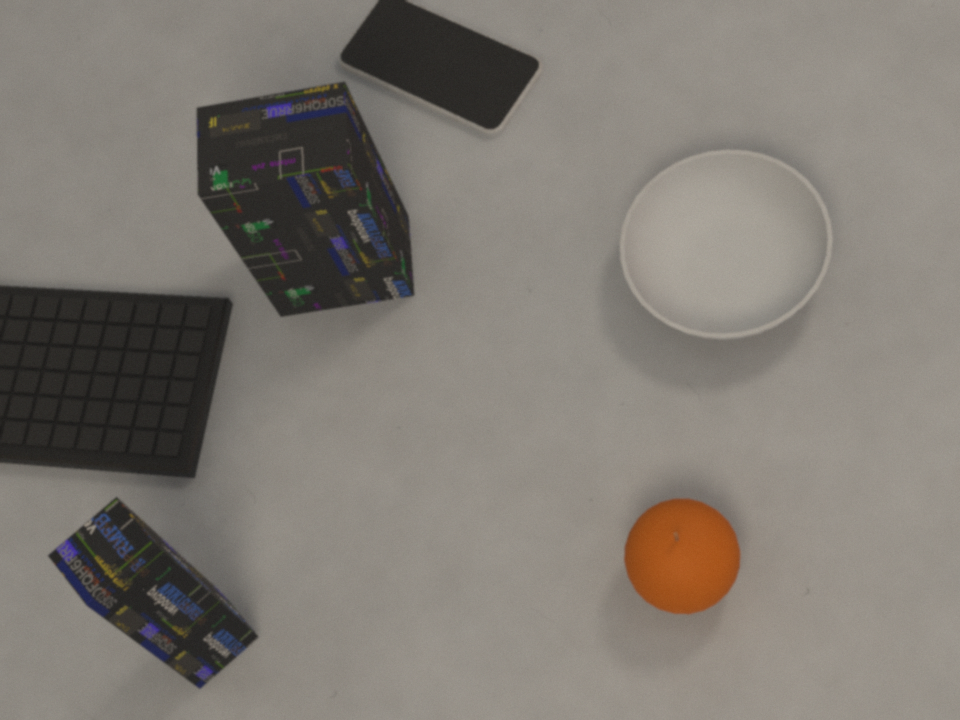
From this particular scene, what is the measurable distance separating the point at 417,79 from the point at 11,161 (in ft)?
1.03

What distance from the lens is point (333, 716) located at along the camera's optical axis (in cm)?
114.7

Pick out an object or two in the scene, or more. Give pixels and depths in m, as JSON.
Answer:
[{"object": "box", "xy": [152, 594], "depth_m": 1.042}]

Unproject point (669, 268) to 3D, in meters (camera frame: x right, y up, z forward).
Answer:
(0.127, 0.061, 1.222)

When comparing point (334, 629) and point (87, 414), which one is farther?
point (87, 414)

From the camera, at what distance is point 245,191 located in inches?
43.80

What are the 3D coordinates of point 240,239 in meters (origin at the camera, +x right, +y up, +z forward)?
(-0.153, 0.077, 1.166)

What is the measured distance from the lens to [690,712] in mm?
1105

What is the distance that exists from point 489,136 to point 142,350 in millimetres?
286

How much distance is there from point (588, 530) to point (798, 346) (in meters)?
0.18

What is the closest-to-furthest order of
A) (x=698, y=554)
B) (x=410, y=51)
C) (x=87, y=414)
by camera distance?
(x=698, y=554)
(x=87, y=414)
(x=410, y=51)

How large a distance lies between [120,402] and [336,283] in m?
0.17

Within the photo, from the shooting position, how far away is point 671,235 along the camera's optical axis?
1229 mm

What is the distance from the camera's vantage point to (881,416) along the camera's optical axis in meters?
1.16

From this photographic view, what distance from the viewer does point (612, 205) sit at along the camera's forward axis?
4.121 feet

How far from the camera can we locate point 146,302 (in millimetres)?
1279

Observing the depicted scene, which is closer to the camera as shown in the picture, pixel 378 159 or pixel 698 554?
pixel 698 554

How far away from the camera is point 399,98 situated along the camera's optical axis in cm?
132.5
